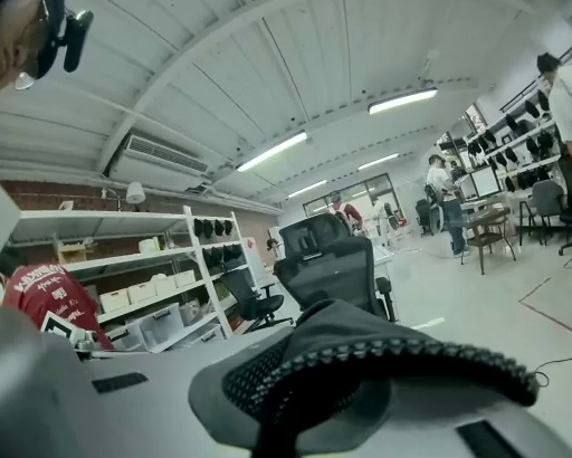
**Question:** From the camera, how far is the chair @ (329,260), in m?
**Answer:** 0.79

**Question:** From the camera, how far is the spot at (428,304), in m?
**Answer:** 1.37

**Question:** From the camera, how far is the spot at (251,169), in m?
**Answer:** 3.75

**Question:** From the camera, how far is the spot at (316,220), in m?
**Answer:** 0.78

